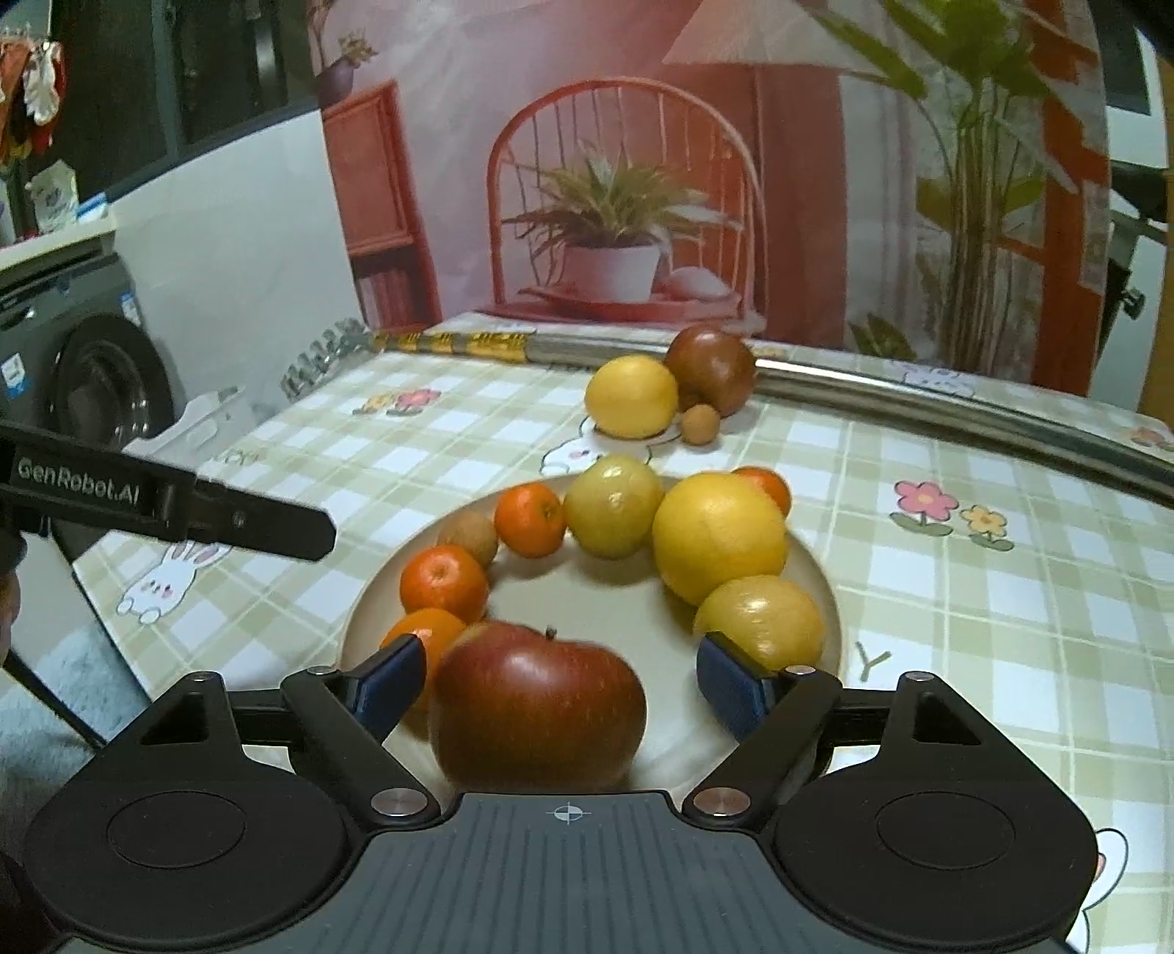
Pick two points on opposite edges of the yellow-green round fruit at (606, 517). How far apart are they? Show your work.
Physical size ≈ 4.9 cm
Opposite edges: (594, 556), (627, 456)
Apparent size = √((627 − 594)² + (556 − 456)²) = 105 px
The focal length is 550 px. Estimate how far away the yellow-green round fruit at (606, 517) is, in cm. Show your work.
Depth = focal length × physical size / apparent size = 550 × 4.9 / 105 = 25.7 cm
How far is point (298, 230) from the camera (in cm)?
117.1
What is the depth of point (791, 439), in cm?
34.7
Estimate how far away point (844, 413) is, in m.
0.366
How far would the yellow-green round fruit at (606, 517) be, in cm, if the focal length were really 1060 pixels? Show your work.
Depth = focal length × physical size / apparent size = 1060 × 4.9 / 105 = 49.5 cm
